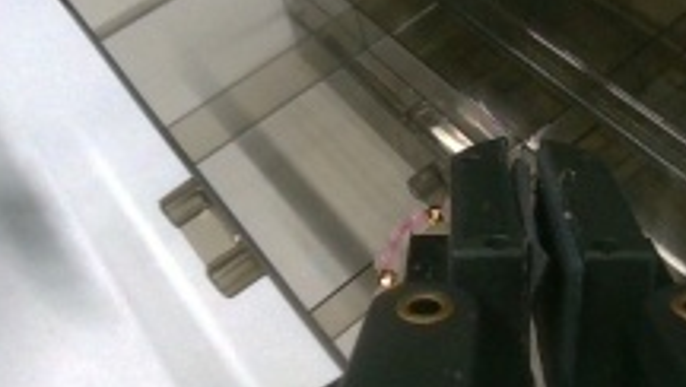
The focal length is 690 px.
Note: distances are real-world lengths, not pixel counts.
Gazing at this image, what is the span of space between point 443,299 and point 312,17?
7.52 inches

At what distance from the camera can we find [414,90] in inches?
8.10

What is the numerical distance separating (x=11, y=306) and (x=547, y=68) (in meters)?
0.22

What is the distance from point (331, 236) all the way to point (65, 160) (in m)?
0.13

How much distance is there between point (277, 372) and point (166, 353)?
0.04 meters

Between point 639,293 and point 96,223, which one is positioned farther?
point 96,223

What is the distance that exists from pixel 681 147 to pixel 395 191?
0.470 feet

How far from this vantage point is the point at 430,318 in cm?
7.0

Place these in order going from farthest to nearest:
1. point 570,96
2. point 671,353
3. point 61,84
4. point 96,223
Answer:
1. point 61,84
2. point 96,223
3. point 570,96
4. point 671,353

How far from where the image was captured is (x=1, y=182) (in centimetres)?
31.4

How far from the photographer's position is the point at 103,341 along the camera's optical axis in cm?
26.0

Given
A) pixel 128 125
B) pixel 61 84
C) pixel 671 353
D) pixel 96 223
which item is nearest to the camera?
pixel 671 353

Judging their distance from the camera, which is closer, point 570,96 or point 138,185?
point 570,96

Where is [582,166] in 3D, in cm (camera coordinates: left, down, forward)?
(-3.4, -0.4, 9.5)

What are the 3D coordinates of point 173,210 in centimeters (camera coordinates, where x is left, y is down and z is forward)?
(4.1, 0.4, 18.2)

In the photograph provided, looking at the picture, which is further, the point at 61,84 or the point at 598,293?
the point at 61,84

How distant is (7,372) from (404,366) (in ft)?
0.77

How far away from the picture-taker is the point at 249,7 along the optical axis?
26.7 centimetres

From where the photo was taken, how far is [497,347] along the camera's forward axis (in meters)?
0.08

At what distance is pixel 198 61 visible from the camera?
0.874ft

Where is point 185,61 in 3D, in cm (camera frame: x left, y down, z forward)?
(5.6, -4.9, 26.4)

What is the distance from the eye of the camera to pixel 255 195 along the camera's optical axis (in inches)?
11.16

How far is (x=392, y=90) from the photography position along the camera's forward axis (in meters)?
0.22
